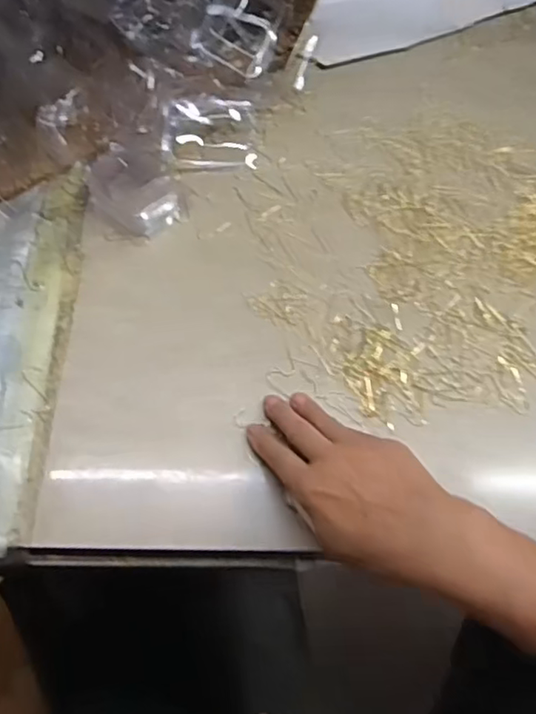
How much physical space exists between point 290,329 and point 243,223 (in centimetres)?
12.5

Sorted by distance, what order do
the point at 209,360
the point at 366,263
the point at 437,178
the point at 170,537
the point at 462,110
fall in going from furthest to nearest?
1. the point at 462,110
2. the point at 437,178
3. the point at 366,263
4. the point at 209,360
5. the point at 170,537

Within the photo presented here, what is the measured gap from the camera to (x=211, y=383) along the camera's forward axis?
1.527ft

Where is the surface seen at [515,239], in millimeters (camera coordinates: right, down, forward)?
(224, -107, 556)

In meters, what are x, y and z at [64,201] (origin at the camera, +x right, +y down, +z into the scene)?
(-0.198, -0.151, 0.561)

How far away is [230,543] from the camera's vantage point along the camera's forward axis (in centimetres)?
41.3

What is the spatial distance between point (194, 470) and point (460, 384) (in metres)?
0.220

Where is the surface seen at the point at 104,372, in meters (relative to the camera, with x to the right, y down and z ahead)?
(-0.132, 0.013, 0.468)

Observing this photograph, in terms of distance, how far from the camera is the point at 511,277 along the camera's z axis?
1.751ft

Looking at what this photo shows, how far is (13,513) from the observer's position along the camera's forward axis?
403mm

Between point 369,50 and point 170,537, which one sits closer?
point 170,537

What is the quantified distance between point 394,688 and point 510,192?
19.97 inches

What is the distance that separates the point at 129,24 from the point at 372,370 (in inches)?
15.06

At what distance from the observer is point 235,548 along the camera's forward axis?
41.2cm

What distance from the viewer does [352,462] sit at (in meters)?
0.363

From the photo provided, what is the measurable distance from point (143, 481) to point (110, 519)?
34 millimetres

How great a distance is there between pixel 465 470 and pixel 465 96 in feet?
1.459

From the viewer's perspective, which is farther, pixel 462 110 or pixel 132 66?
pixel 462 110

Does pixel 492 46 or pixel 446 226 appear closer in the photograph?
pixel 446 226

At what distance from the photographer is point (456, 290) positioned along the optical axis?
522 mm

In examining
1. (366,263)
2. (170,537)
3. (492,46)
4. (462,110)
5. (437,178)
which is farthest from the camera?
(492,46)

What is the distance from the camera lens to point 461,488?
0.439m

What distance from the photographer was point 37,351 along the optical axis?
0.471 metres
